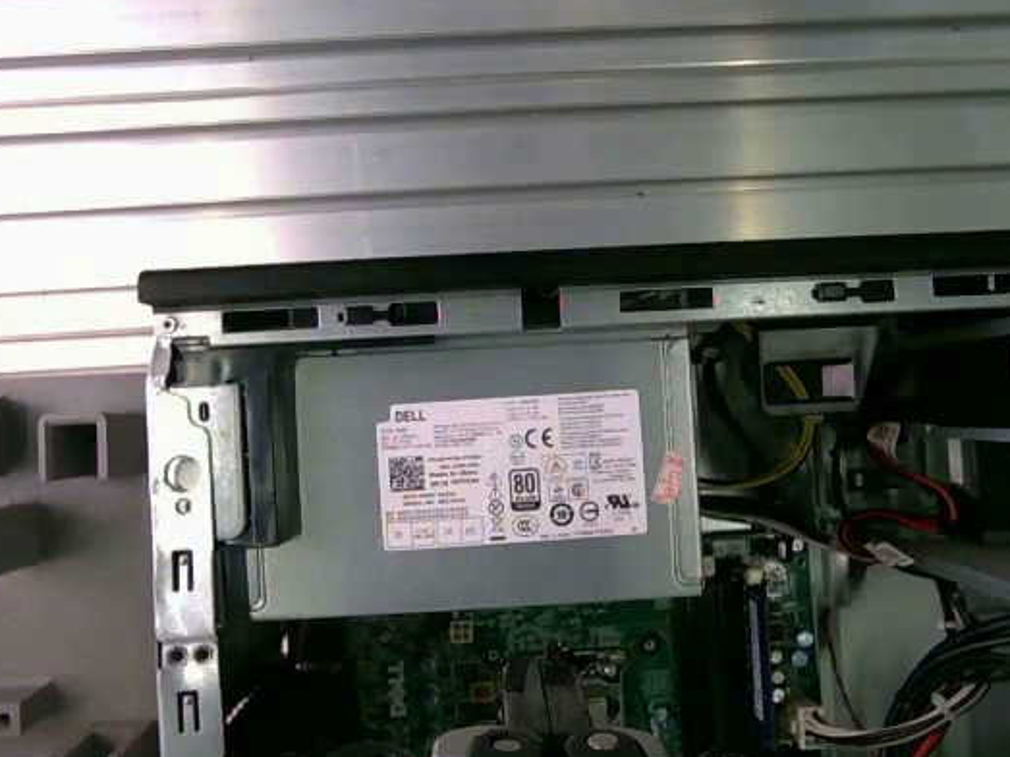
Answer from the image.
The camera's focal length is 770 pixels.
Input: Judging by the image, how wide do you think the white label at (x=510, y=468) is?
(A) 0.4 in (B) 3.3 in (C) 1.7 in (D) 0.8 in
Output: (C)
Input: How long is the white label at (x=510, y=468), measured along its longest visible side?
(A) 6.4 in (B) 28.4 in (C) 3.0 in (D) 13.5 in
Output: (C)
